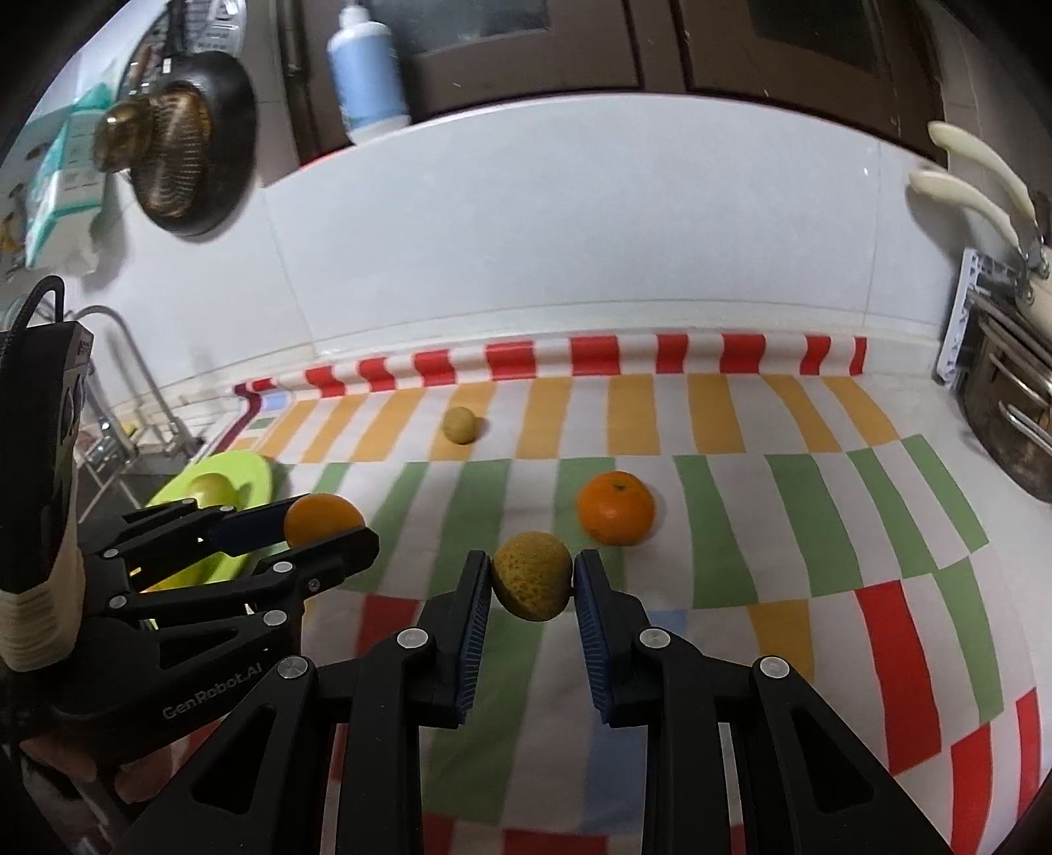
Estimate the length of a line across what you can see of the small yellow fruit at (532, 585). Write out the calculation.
True span ~ 2.6 cm
Endpoints: (532, 531), (532, 620)
Span in the image = 620 - 531 = 89 px
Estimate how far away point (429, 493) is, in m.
0.273
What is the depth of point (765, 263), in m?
0.286
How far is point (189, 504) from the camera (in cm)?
13.6
